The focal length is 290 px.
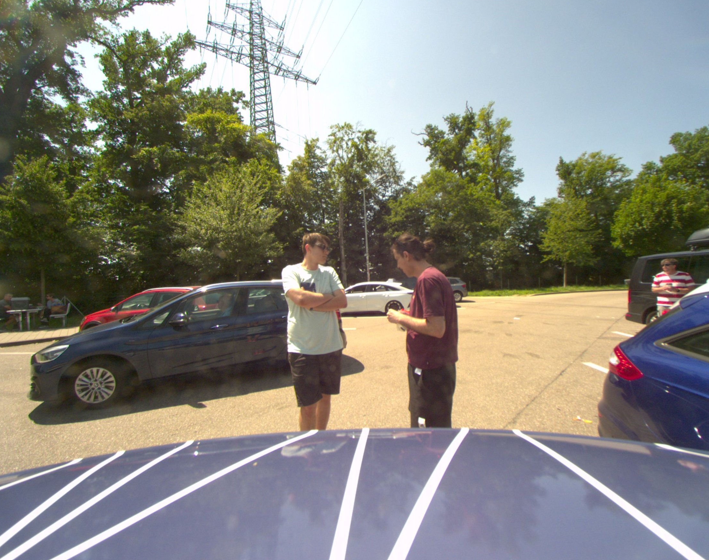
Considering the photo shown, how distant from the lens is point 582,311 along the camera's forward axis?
12199mm

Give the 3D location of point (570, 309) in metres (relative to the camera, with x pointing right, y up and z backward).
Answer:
(9.73, -1.34, -12.77)

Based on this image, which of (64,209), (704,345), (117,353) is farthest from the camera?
(64,209)

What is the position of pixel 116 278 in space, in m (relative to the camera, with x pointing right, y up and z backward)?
(-15.19, 0.12, -19.41)

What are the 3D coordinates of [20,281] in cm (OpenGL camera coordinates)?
(-1832, -12, -1694)

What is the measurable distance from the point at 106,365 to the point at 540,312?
551 inches

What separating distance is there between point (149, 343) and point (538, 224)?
1668 inches

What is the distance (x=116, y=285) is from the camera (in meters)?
19.7

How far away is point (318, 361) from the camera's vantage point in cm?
221

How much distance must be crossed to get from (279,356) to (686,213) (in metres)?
33.6

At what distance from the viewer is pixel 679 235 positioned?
881 inches

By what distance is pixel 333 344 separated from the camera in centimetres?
237

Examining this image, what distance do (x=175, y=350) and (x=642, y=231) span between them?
109 ft

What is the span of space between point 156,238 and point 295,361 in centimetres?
2379

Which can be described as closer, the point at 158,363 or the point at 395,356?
the point at 395,356

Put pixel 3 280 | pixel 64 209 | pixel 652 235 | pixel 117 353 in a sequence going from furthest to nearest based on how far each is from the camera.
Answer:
pixel 652 235, pixel 3 280, pixel 64 209, pixel 117 353

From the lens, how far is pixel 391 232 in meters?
26.3

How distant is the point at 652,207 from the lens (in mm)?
23596

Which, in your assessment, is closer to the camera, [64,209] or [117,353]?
[117,353]

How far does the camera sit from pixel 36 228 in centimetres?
1209

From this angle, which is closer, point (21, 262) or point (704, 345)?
point (704, 345)

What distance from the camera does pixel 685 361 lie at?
4.74 feet

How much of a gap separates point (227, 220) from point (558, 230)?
2760 cm
